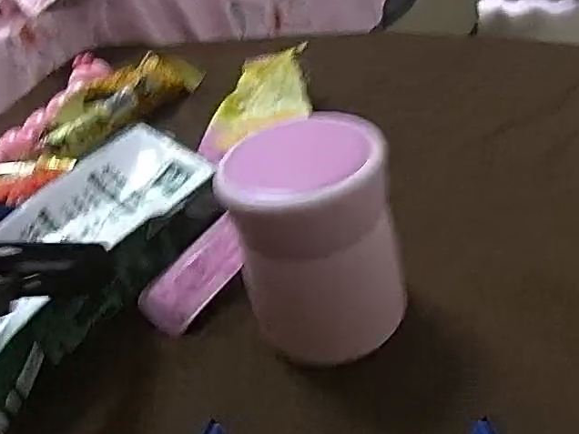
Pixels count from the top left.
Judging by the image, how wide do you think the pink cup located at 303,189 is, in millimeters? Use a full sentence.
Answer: From the image, the width of the pink cup located at 303,189 is estimated at 45 mm.
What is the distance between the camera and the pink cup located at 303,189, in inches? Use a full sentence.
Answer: The distance between the lens and the pink cup located at 303,189 is 5.8 in.
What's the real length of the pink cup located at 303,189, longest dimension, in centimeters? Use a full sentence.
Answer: A ruler laid along the pink cup located at 303,189 would read about 7.9 cm.
